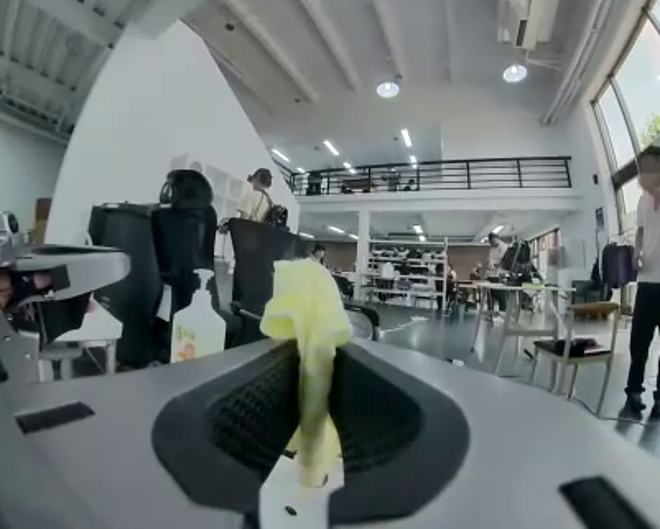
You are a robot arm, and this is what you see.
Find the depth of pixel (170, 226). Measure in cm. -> 98.8 cm
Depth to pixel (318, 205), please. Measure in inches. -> 248.0 in
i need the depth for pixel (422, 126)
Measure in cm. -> 535.6 cm
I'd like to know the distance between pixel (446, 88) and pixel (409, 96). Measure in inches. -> 40.2 in
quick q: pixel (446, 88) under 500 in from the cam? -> Yep
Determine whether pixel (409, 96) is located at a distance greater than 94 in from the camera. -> Yep
